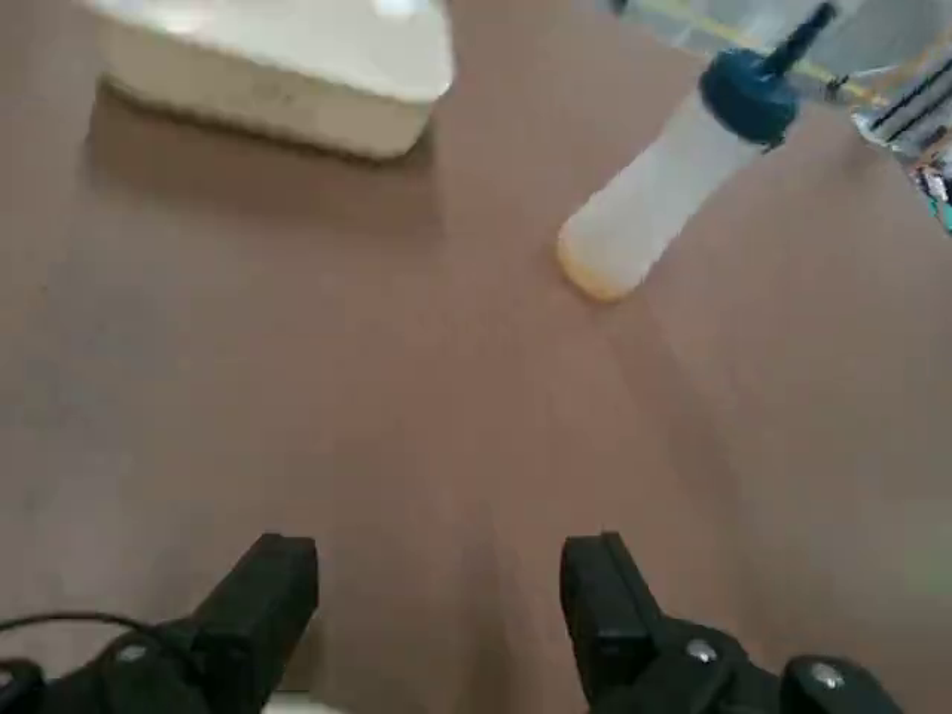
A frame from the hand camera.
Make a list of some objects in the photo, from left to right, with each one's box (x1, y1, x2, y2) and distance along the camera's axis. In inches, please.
1. white rectangular container: [82, 0, 454, 159], 12.5 in
2. white squeeze bottle: [558, 1, 836, 300], 10.6 in

